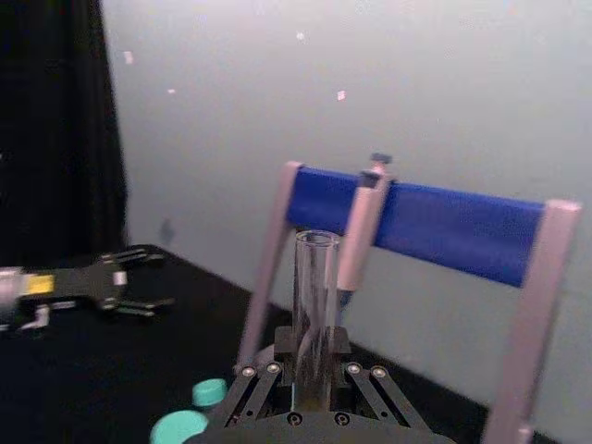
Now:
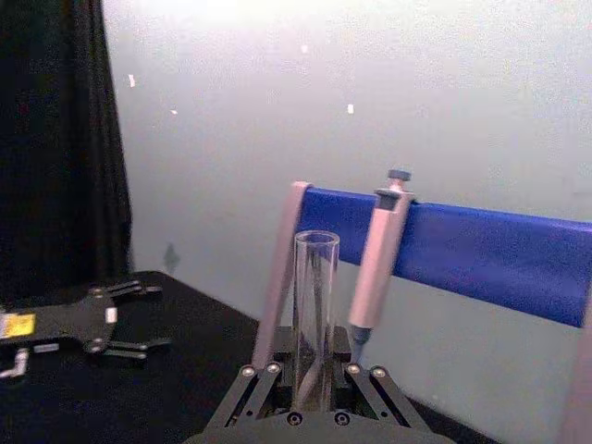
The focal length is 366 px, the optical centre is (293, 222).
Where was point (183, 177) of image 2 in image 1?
[180, 154]
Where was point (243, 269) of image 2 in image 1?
[237, 242]
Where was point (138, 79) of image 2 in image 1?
[135, 56]
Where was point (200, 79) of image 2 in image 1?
[198, 59]
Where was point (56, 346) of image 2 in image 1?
[73, 303]
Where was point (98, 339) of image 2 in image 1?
[110, 298]
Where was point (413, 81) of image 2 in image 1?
[398, 73]
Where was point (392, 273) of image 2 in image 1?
[373, 244]
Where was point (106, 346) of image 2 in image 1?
[118, 304]
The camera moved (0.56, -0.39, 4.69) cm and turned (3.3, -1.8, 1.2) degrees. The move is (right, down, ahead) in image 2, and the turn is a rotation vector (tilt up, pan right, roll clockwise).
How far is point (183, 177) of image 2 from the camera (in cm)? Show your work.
Same point in image 1: (180, 154)
Lens distortion: small
Without the rotation = (180, 154) rotated by (-3.3, 1.8, -1.2) degrees = (192, 178)
Shift in x = 192 - 183 = 9 px, too small to triangulate
Depth by eye ≈ 75.8 cm
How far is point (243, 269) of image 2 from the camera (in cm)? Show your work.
Same point in image 1: (237, 242)
Lens distortion: small
Without the rotation = (237, 242) rotated by (-3.3, 1.8, -1.2) degrees = (249, 264)
Shift in x = 249 - 243 = 6 px, too small to triangulate
Depth by eye ≈ 66.7 cm
